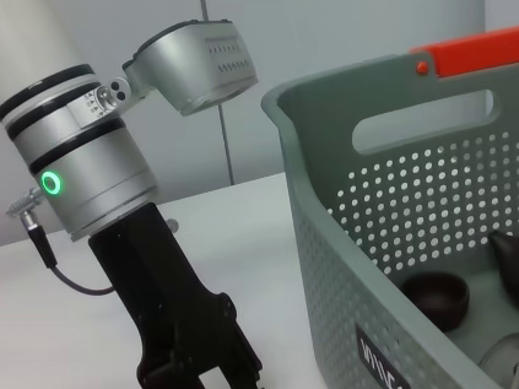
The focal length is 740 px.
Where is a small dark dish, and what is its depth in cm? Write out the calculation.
Location: (439, 293)
Opposite edges: (420, 274), (464, 317)
Size in pixels = √((464 − 420)² + (317 − 274)²) = 62 px
Actual size ≈ 4.4 cm
Depth = focal length × actual size / size in pixels = 740 × 4.4 / 62 = 52.5 cm
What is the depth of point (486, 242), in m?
0.56
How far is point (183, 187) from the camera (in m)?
0.80
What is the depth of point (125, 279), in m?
0.39
